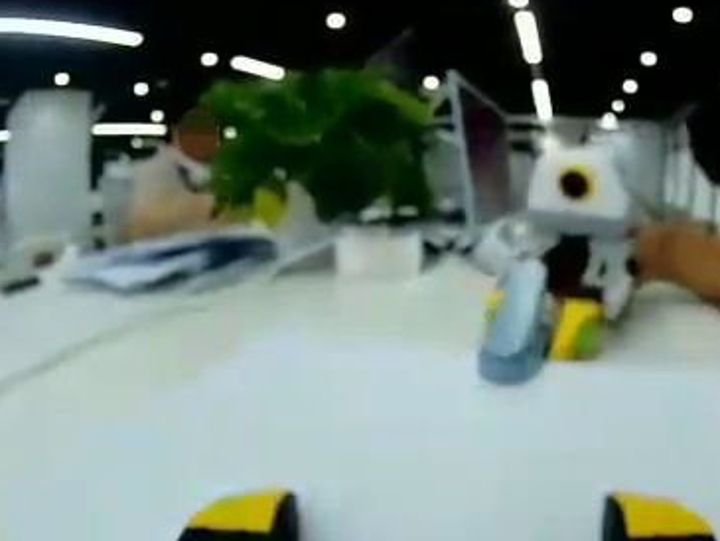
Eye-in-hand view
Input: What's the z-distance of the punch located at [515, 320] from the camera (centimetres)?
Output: 18.8
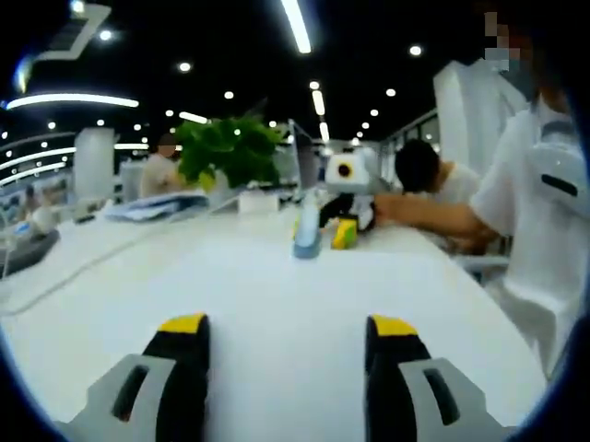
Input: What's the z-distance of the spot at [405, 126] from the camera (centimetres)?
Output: 434.8
